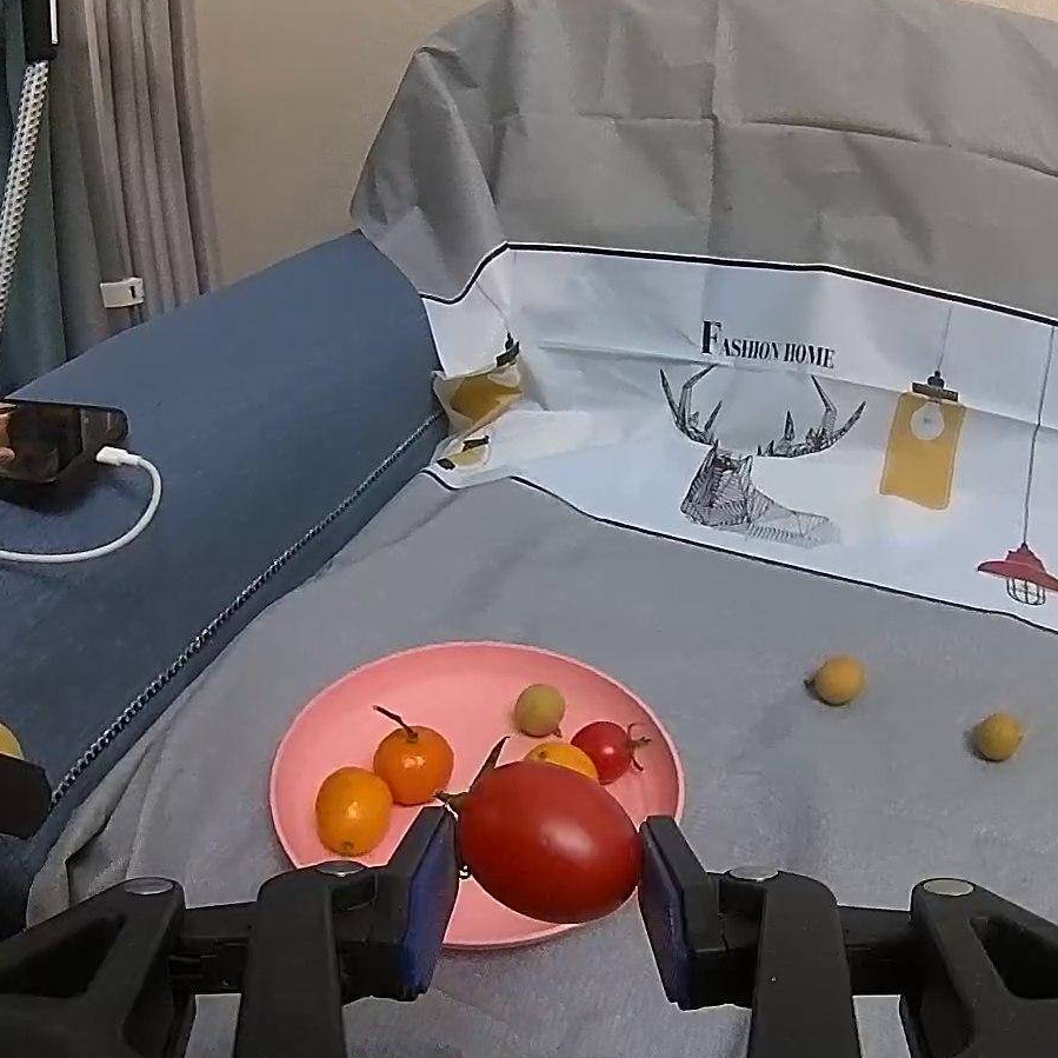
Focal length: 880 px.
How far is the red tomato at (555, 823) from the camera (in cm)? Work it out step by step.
Actual size ≈ 2.4 cm
Opposite edges: (525, 916), (573, 770)
Size in the image = √((573 - 525)² + (916 - 770)²) = 154 px
Depth = focal length · actual size / size in the image = 880 · 2.4 / 154 = 13.7 cm
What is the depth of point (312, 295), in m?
0.62
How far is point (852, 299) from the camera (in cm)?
65.9
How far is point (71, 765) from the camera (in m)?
0.38
